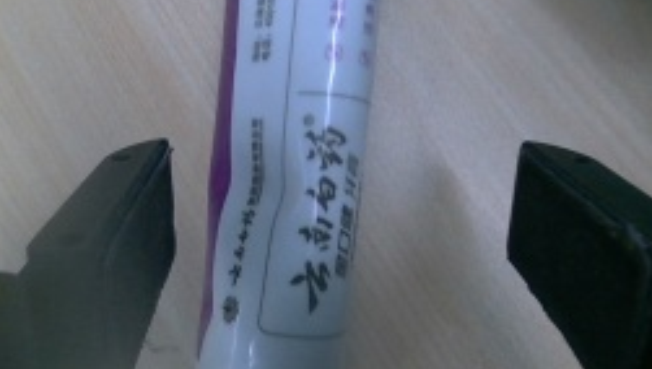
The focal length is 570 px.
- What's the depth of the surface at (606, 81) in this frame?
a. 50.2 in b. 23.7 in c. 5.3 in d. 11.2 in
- c
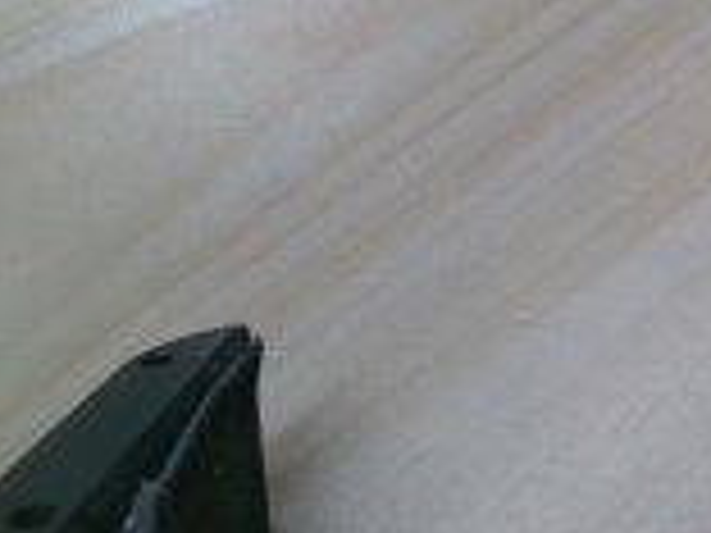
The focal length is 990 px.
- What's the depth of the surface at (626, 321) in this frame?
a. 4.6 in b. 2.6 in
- a
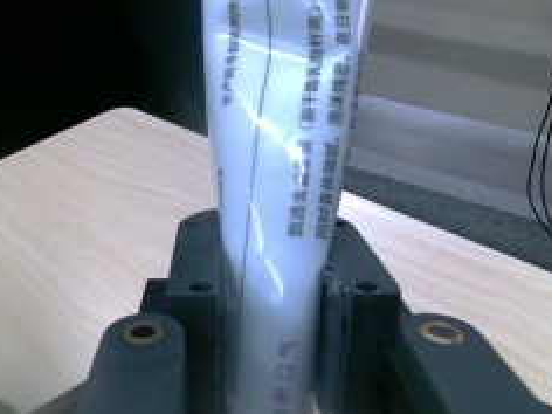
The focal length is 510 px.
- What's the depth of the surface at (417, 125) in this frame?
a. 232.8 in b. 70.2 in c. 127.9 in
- b
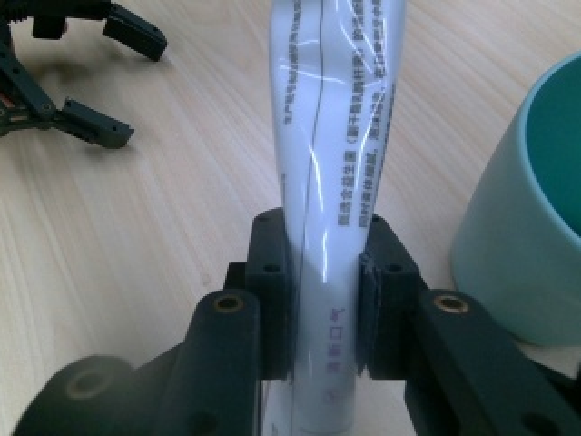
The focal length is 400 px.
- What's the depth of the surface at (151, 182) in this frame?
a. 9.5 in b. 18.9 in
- a
